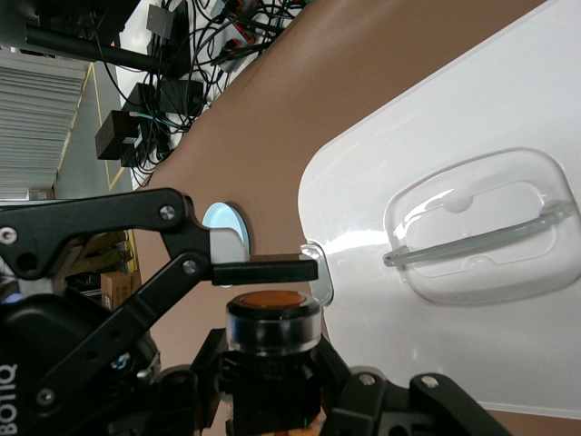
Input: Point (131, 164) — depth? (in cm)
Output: 115.8 cm
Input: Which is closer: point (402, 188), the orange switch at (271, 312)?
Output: the orange switch at (271, 312)
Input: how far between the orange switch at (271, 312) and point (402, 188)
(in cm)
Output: 19.2 cm
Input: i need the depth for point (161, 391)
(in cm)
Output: 11.0 cm
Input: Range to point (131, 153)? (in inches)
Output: 43.6 in
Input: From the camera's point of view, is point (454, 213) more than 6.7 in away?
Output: yes
